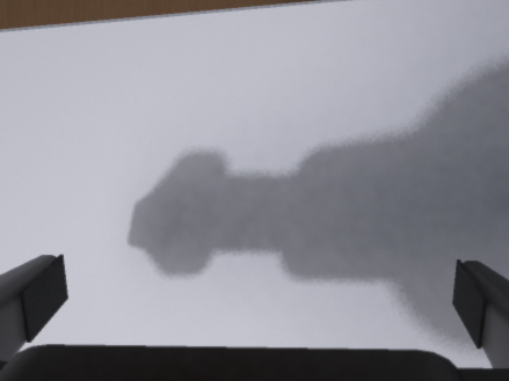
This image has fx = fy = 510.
### How far to go forward till I'm level with pixel (x=501, y=29)?
It's 2.4 inches.

### Before approaching pixel (x=501, y=29), how far must I move horizontally and vertically to be lined up?
That's 3.3 inches right and 2.6 inches up.

### What planar nudge makes the fingers point straight at pixel (x=235, y=29)?
Just 0.5 inches left and 2.6 inches up.

### Tool tip moves 5 inches along its heading. Still short of pixel (x=235, y=29) afterwards? Return a boolean.
false

### In image terms, is pixel (x=171, y=234) left of the end effector? Return a boolean.
true

